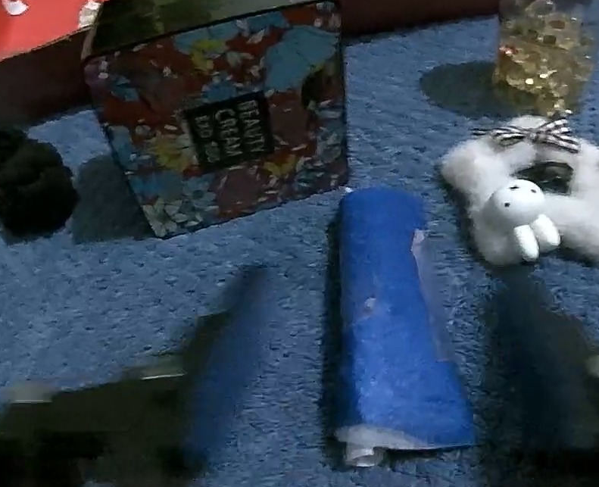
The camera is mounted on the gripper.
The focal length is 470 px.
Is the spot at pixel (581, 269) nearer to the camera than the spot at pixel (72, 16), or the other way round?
The spot at pixel (581, 269).

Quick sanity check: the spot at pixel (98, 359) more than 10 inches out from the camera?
No.

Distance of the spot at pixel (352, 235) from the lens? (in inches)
Around 4.9 inches.

